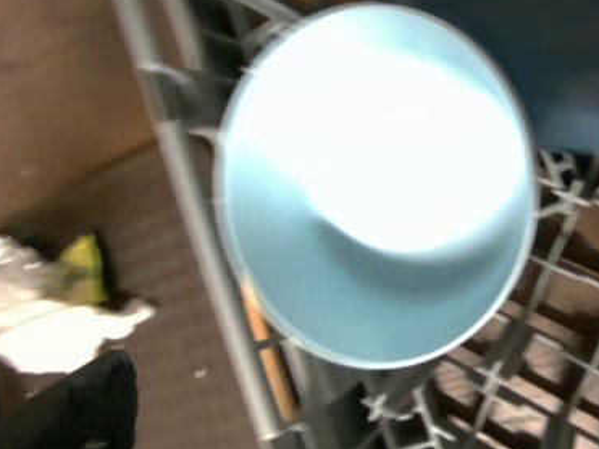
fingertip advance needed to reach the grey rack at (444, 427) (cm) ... 14.2
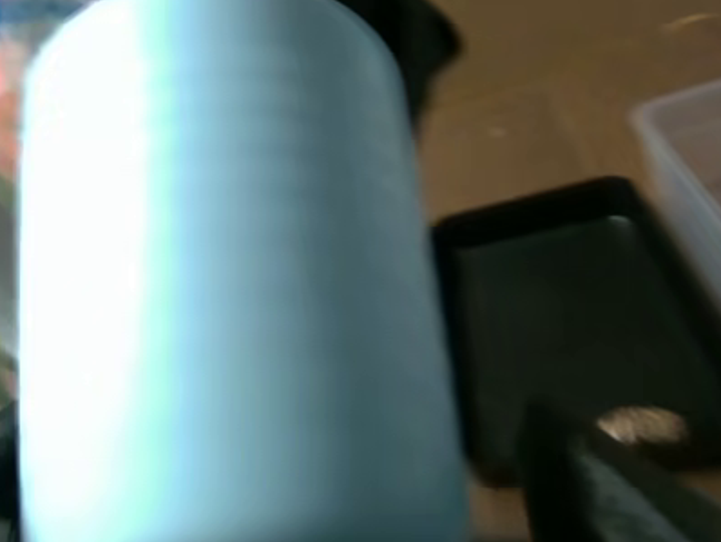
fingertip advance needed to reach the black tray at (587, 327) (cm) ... 31.6
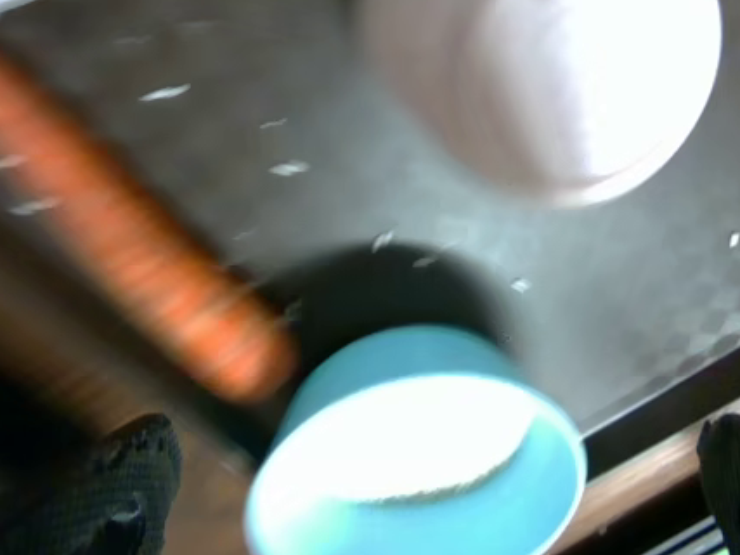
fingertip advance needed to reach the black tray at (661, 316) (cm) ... 13.0
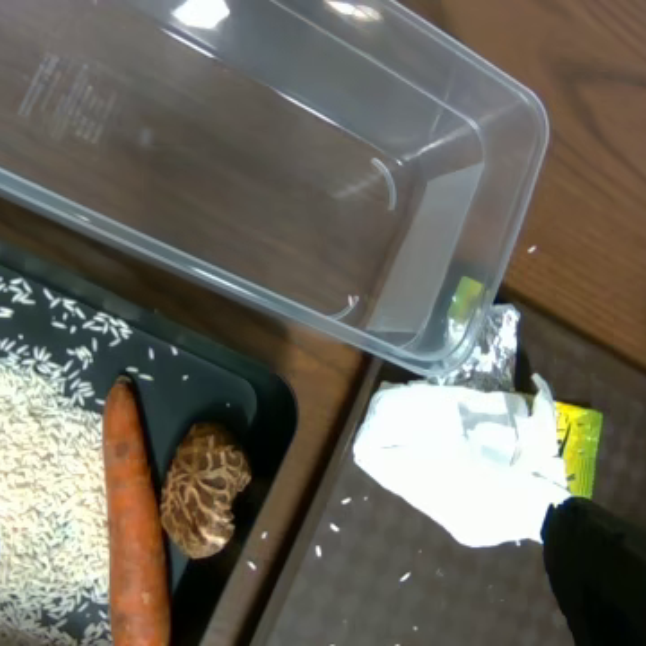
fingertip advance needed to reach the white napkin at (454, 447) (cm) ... 17.8
